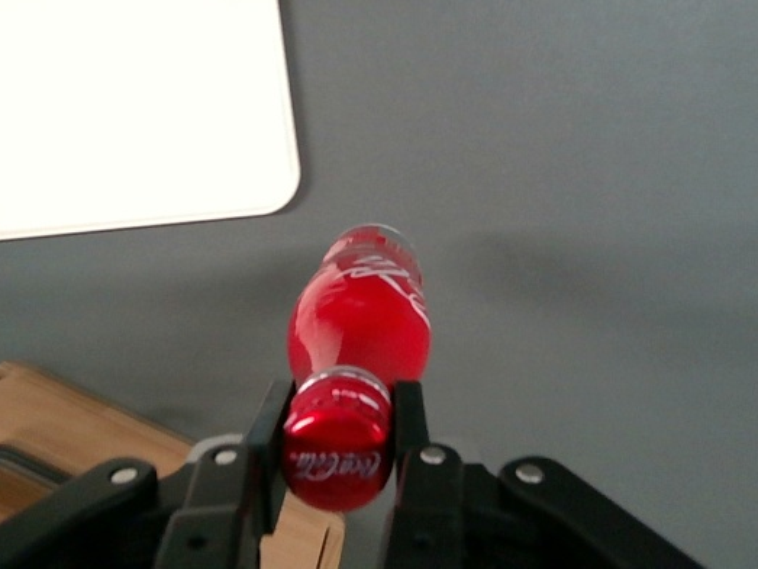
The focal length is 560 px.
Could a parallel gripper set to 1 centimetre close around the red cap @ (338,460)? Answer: No.
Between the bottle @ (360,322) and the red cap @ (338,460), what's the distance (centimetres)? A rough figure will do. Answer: 5 centimetres.
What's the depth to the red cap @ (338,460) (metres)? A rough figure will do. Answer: 0.12 metres.
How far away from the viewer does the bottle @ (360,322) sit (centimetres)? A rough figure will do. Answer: 17 centimetres.
